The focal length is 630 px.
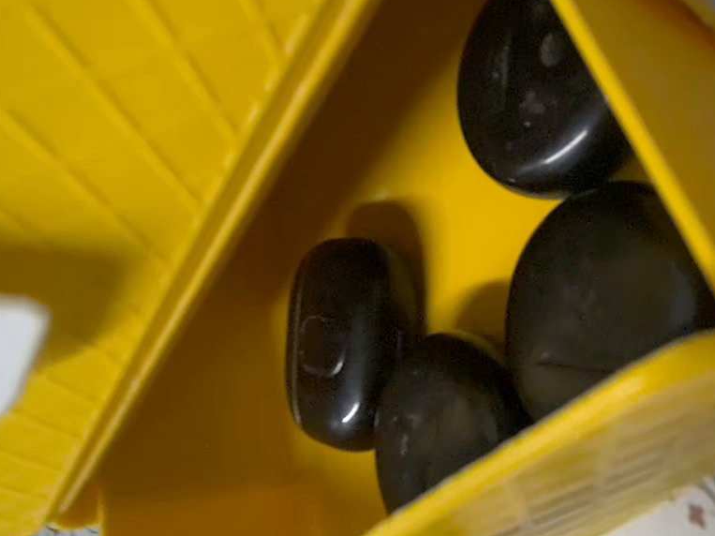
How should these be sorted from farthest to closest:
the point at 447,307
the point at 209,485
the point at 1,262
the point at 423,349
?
the point at 209,485 > the point at 447,307 > the point at 423,349 > the point at 1,262

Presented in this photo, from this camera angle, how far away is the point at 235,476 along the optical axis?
212 millimetres

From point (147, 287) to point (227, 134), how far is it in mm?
33

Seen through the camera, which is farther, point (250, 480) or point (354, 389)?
point (250, 480)

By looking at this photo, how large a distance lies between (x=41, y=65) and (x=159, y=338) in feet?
0.19

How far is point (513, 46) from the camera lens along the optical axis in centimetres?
12.6

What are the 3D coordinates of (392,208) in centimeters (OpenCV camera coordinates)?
(1.1, -1.6, 18.8)

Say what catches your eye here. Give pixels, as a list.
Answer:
- bottom drawer (636, 458)

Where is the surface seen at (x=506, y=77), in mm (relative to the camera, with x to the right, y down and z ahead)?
(31, -37, 127)

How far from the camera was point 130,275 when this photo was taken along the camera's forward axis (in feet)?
0.36

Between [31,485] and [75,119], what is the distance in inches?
4.10

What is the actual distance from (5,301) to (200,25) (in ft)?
0.15

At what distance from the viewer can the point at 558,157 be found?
0.12m

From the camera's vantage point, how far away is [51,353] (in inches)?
4.75

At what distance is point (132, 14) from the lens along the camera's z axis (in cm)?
7.5

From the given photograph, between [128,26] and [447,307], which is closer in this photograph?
[128,26]

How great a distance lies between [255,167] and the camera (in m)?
0.10

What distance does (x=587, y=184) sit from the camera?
0.394ft
